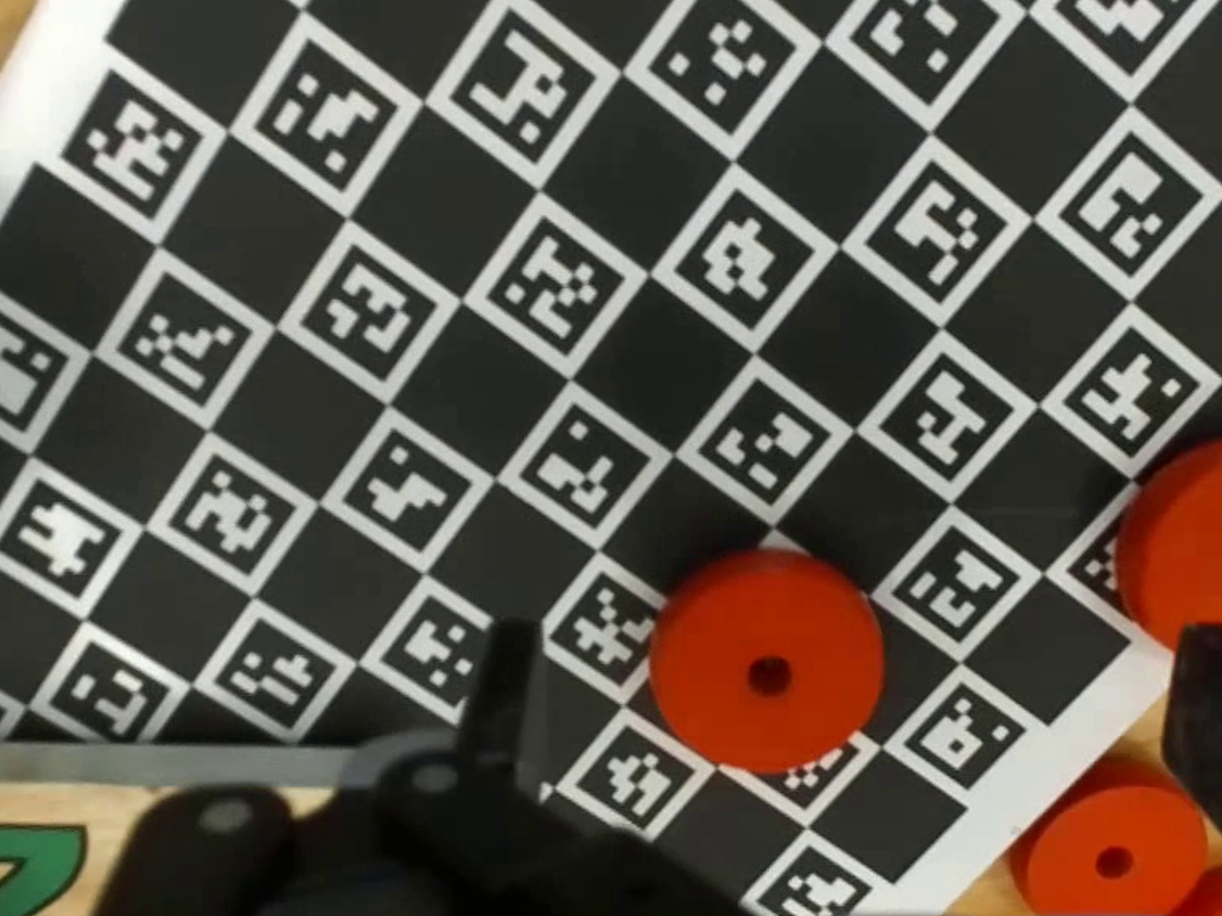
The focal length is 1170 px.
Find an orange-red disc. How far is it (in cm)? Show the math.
Position in the image: (767, 647)
Opposite edges: (656, 697), (877, 624)
Apparent span = √((877 − 656)² + (697 − 624)²) = 233 px
Real span ≈ 3.6 cm
Depth = focal length × real span / apparent span = 1170 × 3.6 / 233 = 18.1 cm
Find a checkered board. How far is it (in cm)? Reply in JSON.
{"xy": [512, 260], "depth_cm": 17.2}
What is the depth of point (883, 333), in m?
0.176
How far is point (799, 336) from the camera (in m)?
0.176
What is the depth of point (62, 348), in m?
0.177
